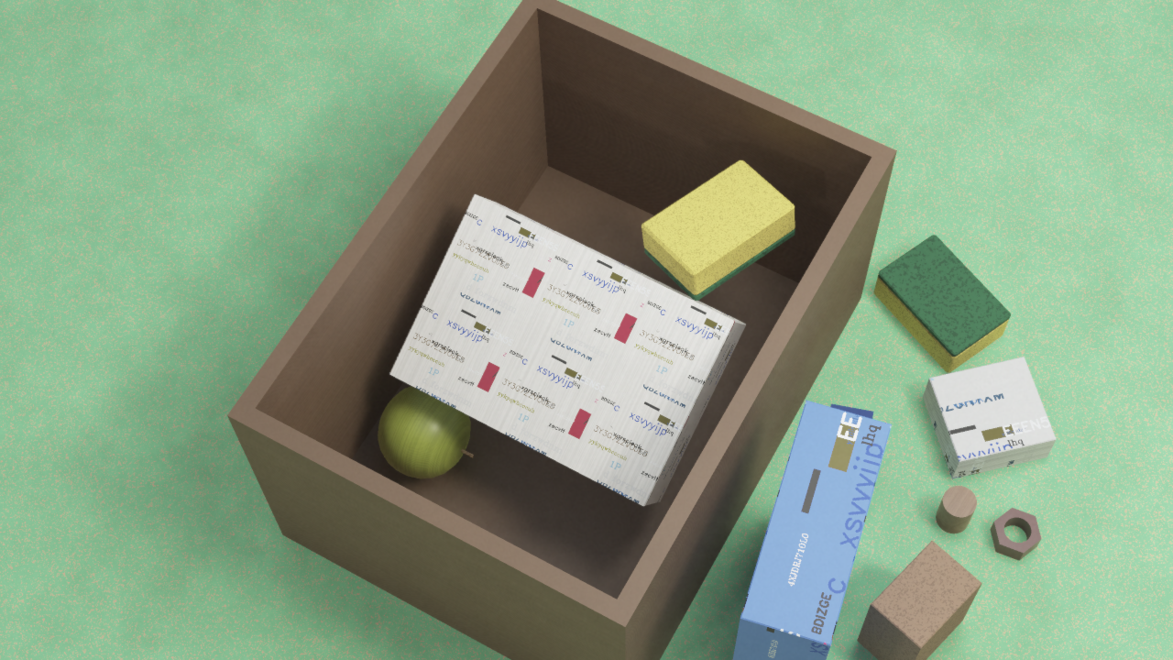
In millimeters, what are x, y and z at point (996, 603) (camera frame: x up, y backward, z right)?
(-205, -1358, 307)

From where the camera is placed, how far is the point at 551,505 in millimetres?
1398

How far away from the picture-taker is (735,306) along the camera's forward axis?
4.839 ft

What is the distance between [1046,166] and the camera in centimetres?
153.4

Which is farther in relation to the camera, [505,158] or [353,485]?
[505,158]

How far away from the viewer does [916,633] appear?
1.261 m

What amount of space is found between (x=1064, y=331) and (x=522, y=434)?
46.4 cm

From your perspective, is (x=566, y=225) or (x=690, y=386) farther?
(x=566, y=225)

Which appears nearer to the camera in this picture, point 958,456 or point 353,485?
point 353,485

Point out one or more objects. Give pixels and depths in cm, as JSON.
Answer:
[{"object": "box", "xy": [567, 350], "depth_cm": 130.3}]

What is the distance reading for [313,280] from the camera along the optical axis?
58.92 inches

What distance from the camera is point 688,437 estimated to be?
132.5cm

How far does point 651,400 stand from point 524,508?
6.65 inches

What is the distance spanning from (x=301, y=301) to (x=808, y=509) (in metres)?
0.510

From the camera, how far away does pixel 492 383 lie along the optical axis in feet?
4.315

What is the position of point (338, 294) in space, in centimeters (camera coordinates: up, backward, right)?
(2.4, -124.5, -17.0)

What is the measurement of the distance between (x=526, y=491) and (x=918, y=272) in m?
0.358

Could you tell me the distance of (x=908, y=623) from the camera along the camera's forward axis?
4.149 ft
